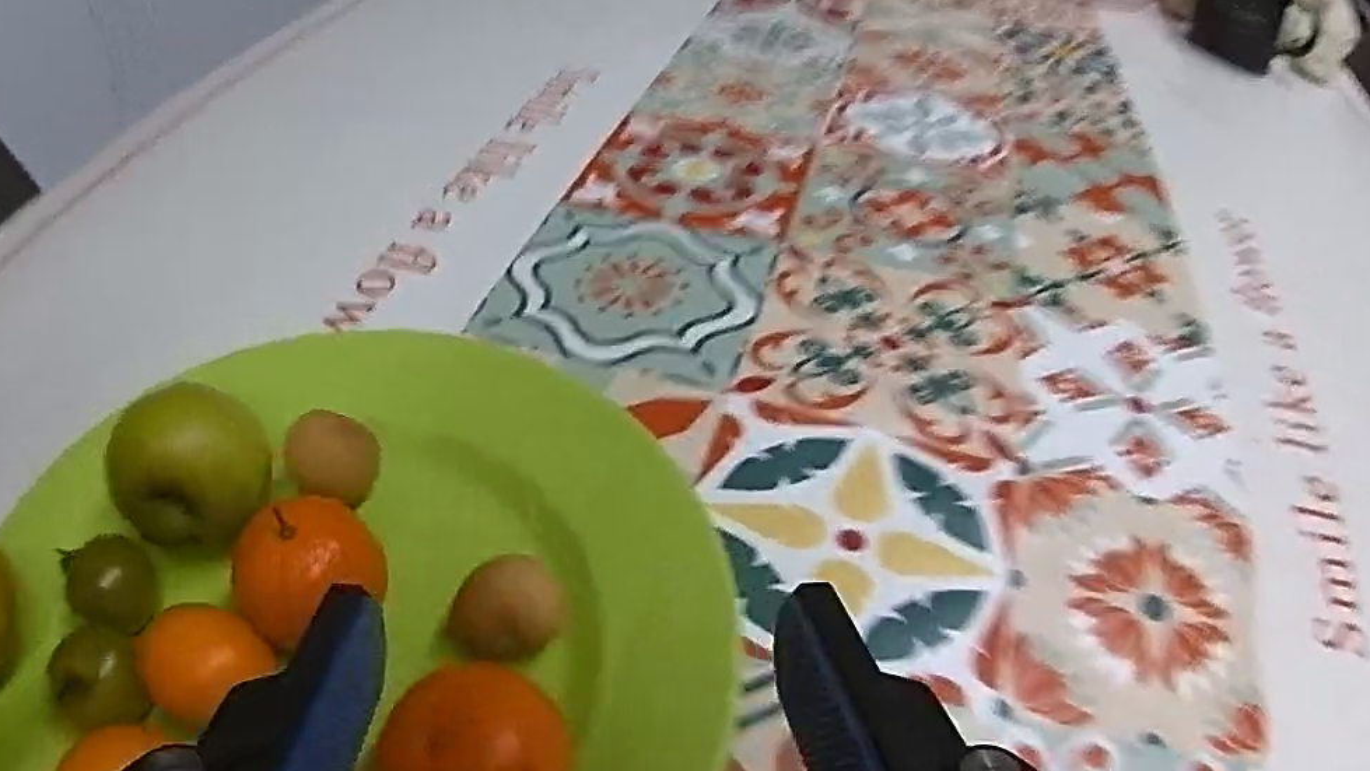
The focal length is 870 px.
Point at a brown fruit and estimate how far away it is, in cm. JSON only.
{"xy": [508, 607], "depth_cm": 20.1}
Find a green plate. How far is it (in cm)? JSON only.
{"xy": [500, 456], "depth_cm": 25.3}
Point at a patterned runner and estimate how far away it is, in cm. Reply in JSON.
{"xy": [873, 255], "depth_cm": 34.2}
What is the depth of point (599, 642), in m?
0.21
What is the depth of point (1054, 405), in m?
0.28
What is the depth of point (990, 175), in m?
0.39
